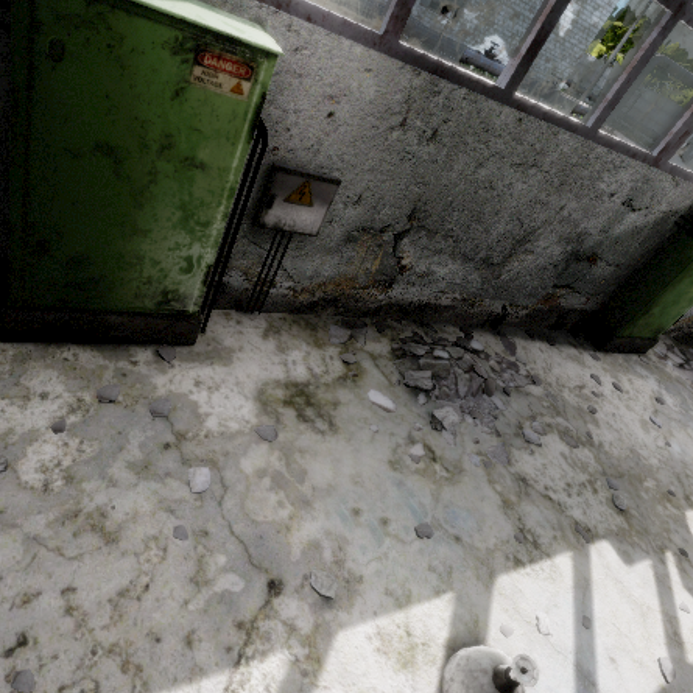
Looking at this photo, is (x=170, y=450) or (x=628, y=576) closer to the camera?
(x=170, y=450)

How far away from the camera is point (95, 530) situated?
3011mm

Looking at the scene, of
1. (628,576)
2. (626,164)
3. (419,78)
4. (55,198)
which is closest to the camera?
(55,198)

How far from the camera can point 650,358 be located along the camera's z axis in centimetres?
858

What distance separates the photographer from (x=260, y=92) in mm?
3042

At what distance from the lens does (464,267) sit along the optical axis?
230 inches

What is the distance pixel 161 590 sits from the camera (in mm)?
2931

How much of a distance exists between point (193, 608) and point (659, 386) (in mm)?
7711

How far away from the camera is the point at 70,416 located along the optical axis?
3451mm

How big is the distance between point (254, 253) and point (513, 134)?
2.66 metres

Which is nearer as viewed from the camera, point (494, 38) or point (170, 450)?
point (170, 450)

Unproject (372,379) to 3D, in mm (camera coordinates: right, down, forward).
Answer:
(266, 328, 5106)

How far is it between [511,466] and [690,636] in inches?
77.9

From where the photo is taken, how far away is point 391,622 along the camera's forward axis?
133 inches

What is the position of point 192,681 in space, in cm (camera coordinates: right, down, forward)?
(-82, 178, 269)

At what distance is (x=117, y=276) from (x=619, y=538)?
5129mm

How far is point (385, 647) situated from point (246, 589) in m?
0.97

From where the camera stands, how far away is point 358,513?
12.7ft

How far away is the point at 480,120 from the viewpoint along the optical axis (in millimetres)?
4392

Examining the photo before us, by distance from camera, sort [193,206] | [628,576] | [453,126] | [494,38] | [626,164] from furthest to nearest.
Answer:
[494,38] → [626,164] → [628,576] → [453,126] → [193,206]

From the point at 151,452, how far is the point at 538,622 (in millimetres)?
3142

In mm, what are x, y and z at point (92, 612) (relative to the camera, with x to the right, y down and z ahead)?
(-1374, 1435, 2716)

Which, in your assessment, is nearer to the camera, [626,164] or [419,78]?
[419,78]
